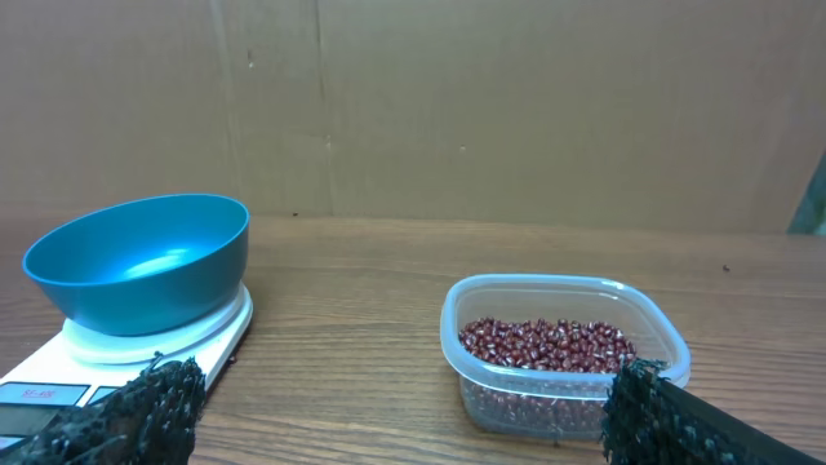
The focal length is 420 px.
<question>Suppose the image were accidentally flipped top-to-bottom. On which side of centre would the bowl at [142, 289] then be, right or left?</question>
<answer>Left</answer>
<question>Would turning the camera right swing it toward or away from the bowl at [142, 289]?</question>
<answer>Away from</answer>
